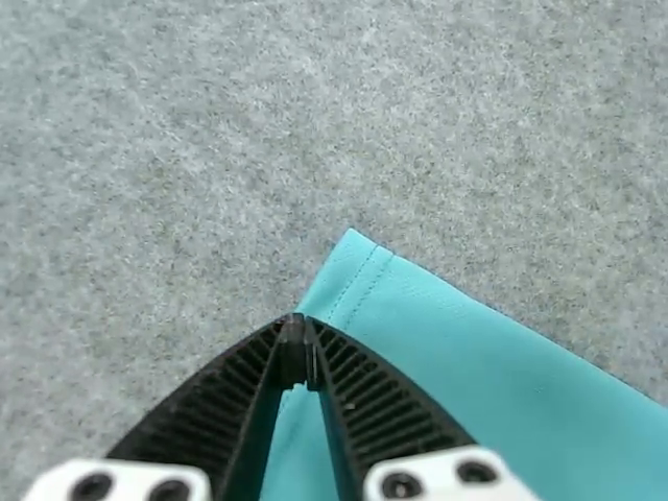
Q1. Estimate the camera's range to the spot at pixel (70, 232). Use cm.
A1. 16.2 centimeters

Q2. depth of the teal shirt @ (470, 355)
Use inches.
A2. 6.2 inches

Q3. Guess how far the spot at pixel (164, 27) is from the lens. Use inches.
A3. 7.3 inches

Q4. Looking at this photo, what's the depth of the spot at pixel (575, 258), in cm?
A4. 18.3 centimeters

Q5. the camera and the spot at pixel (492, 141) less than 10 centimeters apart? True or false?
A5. false

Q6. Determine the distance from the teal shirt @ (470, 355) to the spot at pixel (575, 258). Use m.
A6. 0.064 meters

